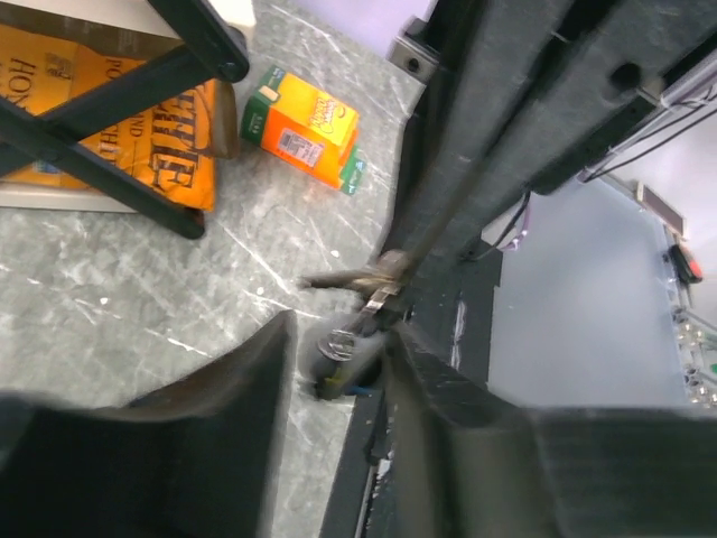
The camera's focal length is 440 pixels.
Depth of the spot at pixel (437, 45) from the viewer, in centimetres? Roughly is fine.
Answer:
Roughly 15 cm.
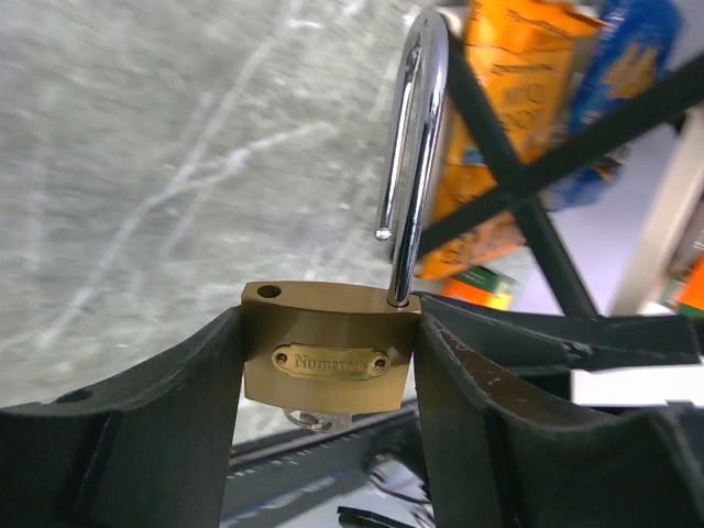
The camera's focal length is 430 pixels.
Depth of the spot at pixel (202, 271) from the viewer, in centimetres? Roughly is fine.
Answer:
Roughly 31 cm.
